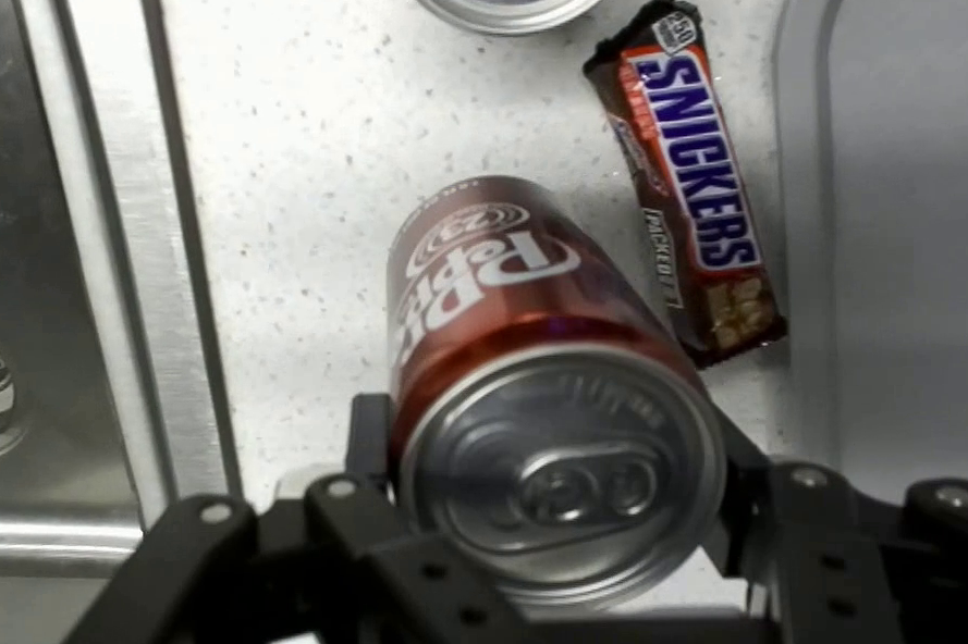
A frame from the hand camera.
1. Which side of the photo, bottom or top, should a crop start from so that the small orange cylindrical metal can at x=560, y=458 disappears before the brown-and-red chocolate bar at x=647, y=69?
Bottom
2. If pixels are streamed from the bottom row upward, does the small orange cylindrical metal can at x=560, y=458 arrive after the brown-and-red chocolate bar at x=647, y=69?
No
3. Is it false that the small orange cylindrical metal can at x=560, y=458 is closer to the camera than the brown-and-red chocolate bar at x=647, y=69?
No
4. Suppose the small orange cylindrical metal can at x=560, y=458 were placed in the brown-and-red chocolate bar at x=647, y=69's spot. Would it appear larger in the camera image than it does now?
No
